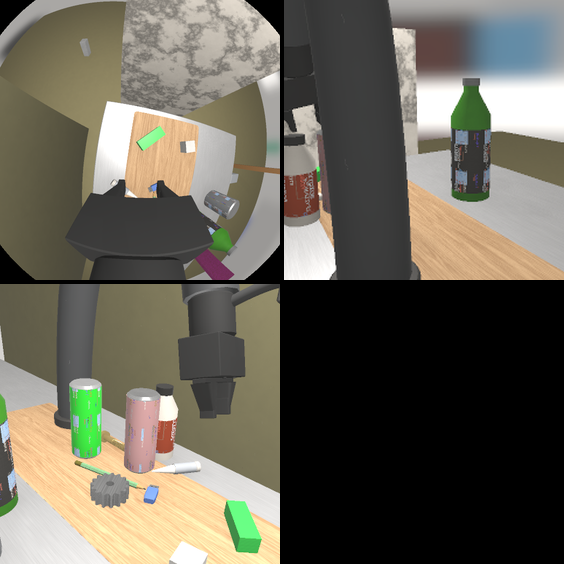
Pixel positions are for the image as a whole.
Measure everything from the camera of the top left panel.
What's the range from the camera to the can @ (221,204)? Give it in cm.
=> That's 22.0 centimeters.
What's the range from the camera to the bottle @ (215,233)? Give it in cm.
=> That's 16.0 centimeters.
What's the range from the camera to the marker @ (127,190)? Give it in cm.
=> That's 24.5 centimeters.
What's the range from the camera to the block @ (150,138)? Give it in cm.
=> That's 25.4 centimeters.
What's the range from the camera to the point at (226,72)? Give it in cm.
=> That's 27.1 centimeters.
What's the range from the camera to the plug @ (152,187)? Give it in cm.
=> That's 26.2 centimeters.
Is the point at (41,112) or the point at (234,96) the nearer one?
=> Going with the point at (41,112).
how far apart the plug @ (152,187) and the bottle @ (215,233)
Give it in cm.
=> I get 23.2 centimeters.
